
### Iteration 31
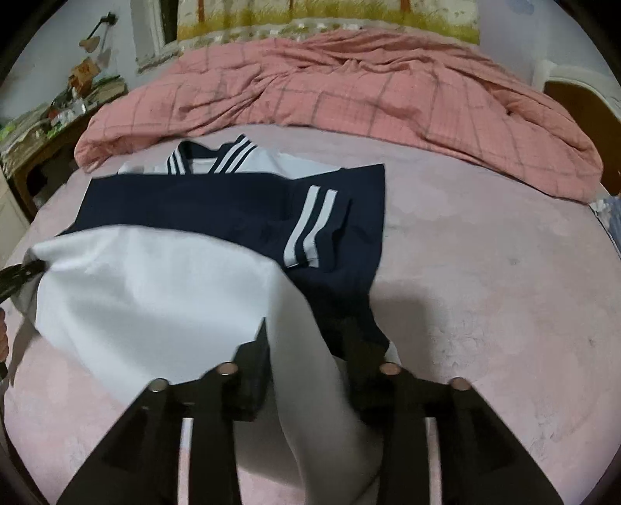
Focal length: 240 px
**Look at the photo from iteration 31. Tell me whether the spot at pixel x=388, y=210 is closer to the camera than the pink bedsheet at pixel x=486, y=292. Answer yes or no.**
No

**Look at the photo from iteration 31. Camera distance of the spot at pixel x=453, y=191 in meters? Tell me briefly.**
Maybe 0.294 m.


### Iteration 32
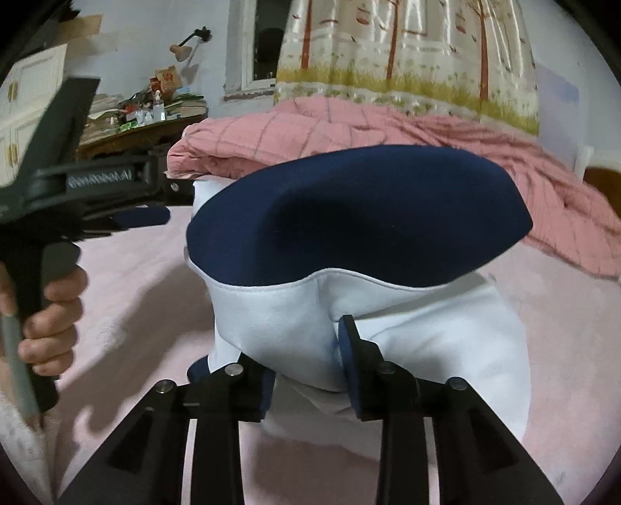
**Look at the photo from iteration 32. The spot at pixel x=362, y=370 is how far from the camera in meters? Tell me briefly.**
About 0.079 m.

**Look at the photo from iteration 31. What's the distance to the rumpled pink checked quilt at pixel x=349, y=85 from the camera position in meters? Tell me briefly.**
Close to 0.369 m.

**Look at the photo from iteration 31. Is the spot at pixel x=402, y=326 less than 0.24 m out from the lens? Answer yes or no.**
Yes

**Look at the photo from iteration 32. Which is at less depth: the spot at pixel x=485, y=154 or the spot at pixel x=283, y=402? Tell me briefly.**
Going with the spot at pixel x=283, y=402.

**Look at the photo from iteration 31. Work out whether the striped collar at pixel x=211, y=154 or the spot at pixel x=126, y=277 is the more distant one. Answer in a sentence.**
The striped collar at pixel x=211, y=154 is the farther one.

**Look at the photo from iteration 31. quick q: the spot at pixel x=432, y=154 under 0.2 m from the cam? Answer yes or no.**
No

